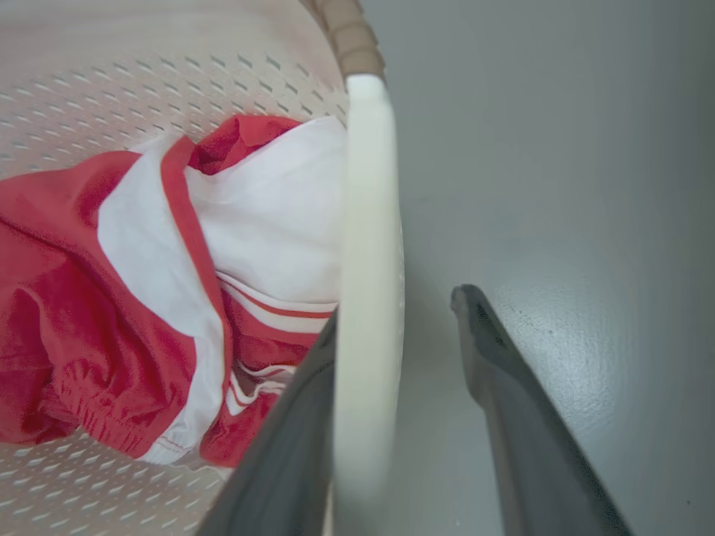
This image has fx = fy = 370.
[request] How far does the spot at column 197, row 158 lie from the point of view of this shot, in m? Roughly is fine.
[reply] 0.21m
[request] distance from camera to the spot at column 213, row 245, in m? Roughly is fine.
[reply] 0.18m
[request] What's the distance from my viewpoint to the spot at column 541, row 147, in m? Roughly is fine.
[reply] 0.20m
[request] How far into the scene is the spot at column 690, row 333, counting from the camera, in m? Roughly is fine.
[reply] 0.17m
[request] what is distance of the spot at column 298, row 144 to the camera
Measure in m. Roughly is fine.
[reply] 0.18m
[request] Can you tell how far the spot at column 556, row 269 is from the camera, in m? Roughly is fine.
[reply] 0.19m
